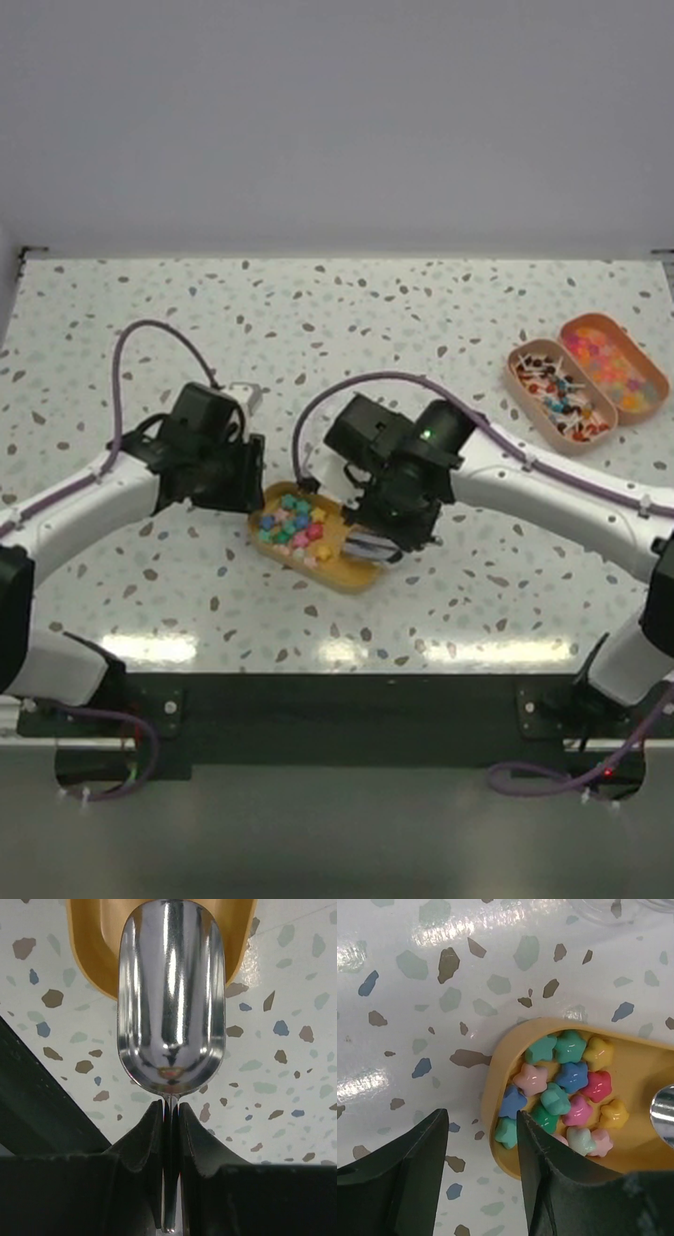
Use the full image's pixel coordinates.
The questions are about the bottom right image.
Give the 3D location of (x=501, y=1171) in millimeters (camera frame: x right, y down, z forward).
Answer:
(-3, 83, 217)

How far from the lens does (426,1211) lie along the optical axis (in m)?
0.10

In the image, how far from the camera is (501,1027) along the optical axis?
0.18 meters

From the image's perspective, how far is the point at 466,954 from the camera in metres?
0.16

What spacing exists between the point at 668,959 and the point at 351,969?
0.21 metres

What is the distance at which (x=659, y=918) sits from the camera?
188mm

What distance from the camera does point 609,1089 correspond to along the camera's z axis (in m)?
0.20

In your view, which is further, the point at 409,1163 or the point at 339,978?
the point at 339,978

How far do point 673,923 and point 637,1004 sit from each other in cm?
5.7

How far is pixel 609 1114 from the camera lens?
0.21 m

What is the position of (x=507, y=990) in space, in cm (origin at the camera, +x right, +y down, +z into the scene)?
(0.1, -4.9, 17.4)

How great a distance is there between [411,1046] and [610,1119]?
153 millimetres

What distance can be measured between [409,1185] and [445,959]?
128mm

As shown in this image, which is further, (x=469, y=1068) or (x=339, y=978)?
(x=469, y=1068)

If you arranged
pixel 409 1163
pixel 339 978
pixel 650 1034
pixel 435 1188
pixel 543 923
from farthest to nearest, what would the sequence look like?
pixel 650 1034
pixel 543 923
pixel 339 978
pixel 435 1188
pixel 409 1163

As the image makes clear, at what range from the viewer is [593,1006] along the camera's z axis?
0.19 meters

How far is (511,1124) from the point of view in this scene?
0.18 metres
